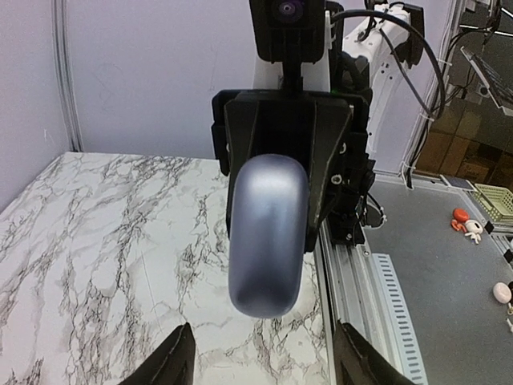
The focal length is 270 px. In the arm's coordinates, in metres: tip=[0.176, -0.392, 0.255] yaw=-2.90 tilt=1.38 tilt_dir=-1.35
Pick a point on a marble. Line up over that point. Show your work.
Marble: pixel (115, 240)
Spot straight below the gripper: (263, 338)
Error right in the picture ≈ -0.240 m
Error up in the picture ≈ 0.263 m
Picture right, in the arm's axes = (cos(yaw), sin(yaw)) = (cos(-2.90), sin(-2.90)) = (-0.971, -0.239)
Picture up, in the arm's axes = (-sin(yaw), cos(yaw)) = (0.239, -0.971)
Move = error right * picture right + error up * picture up = -0.240 * (-0.971, -0.239) + 0.263 * (0.239, -0.971) = (0.296, -0.198) m
Goal = tip + move = (0.176, -0.392) + (0.296, -0.198) = (0.472, -0.590) m
Distance to move = sqrt(0.296^2 + (-0.198)^2) = 0.356 m
Already lined up (within 0.02 m)? 0.356 >= 0.02, so no
